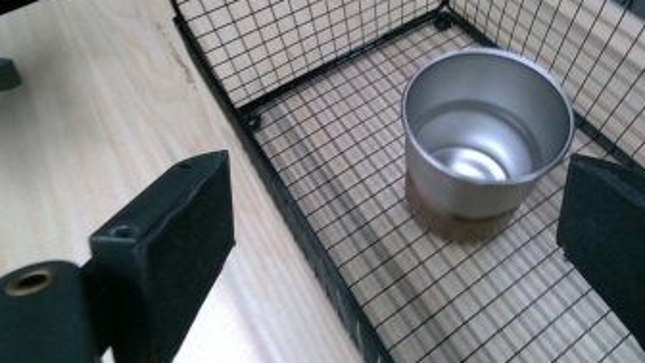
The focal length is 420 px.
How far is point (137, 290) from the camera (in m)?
0.060
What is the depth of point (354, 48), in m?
0.340
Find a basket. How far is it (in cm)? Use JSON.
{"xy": [311, 43], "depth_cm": 35.7}
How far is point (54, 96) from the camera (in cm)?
34.4
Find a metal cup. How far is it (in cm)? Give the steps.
Location: (488, 127)
Edges: (410, 208), (533, 63)
Apparent size = sqrt((533 - 410)**2 + (208 - 63)**2) = 190 px
True size ~ 10.5 cm
Distance = focal length * true size / apparent size = 420 * 10.5 / 190 = 23.2 cm
